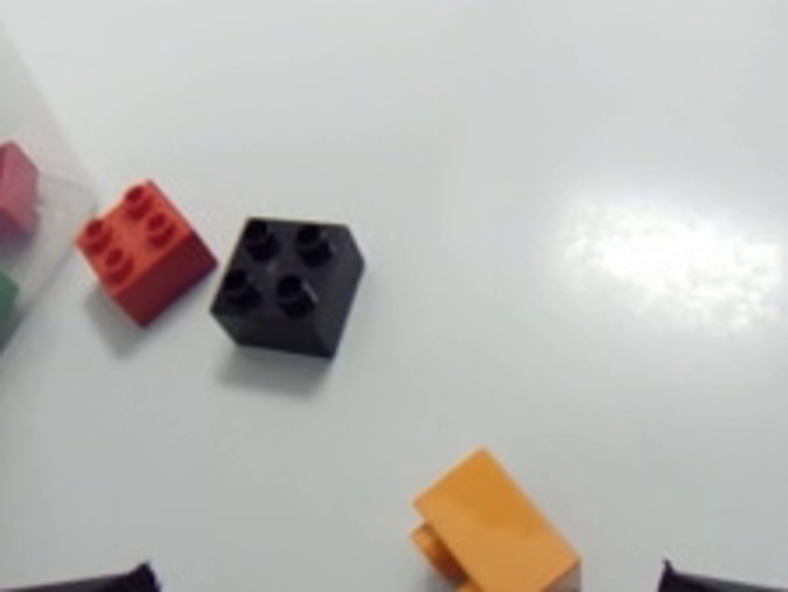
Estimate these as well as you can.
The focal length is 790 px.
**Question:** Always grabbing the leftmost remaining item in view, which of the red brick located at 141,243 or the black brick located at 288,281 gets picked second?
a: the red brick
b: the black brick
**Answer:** b

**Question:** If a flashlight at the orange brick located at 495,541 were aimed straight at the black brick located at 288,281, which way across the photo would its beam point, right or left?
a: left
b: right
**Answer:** a

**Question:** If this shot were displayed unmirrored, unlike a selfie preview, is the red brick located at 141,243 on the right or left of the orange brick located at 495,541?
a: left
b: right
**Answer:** a

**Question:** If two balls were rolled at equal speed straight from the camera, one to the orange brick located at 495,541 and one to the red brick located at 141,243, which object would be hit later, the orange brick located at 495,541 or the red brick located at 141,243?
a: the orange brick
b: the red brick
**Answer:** b

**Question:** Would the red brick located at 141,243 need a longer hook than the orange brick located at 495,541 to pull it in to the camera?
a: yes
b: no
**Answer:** a

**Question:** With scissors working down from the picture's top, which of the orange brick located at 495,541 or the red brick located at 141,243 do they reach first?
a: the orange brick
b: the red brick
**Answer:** b

